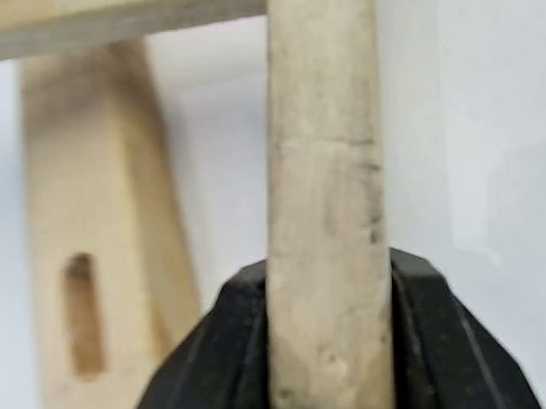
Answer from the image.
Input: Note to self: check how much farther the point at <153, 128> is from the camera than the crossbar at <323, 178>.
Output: 0.070 meters.
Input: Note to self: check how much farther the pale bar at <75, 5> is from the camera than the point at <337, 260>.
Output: 0.037 meters.
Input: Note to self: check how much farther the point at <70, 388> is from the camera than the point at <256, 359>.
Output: 0.046 meters.
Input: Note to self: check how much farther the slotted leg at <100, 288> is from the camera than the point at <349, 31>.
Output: 0.032 meters.
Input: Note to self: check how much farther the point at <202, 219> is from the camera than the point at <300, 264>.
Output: 0.062 meters.
